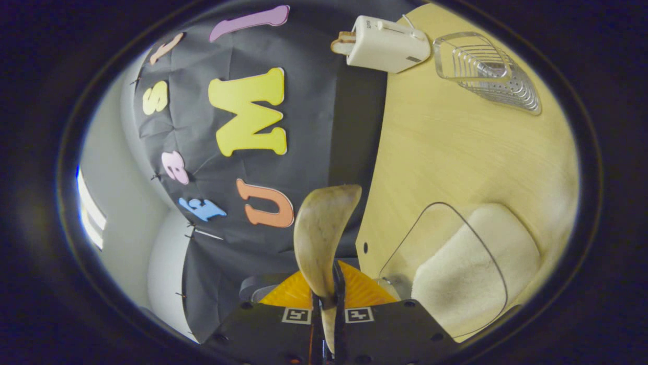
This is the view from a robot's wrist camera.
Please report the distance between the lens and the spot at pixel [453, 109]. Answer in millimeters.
around 245mm
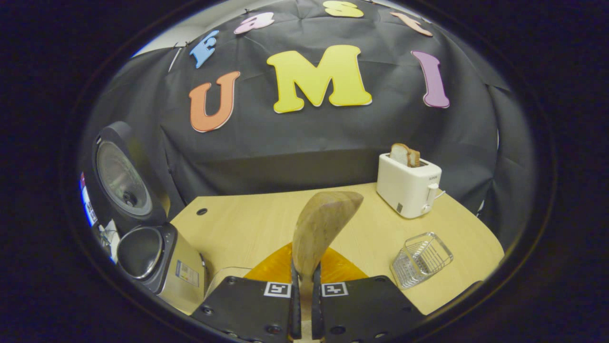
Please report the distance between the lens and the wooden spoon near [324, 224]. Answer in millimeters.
around 79mm
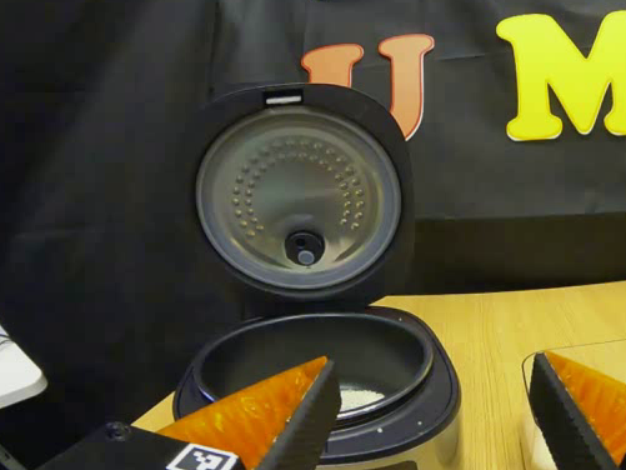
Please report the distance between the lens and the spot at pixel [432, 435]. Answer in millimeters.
around 193mm
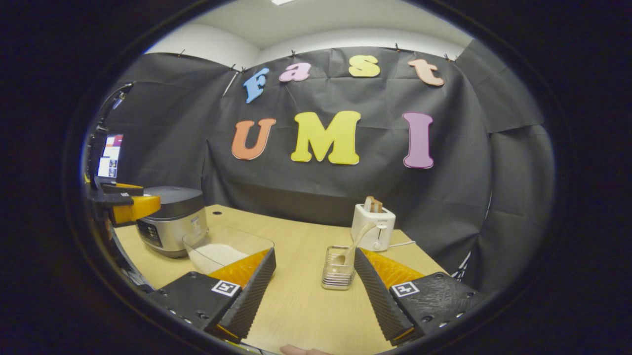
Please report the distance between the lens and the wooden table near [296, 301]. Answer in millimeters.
around 275mm
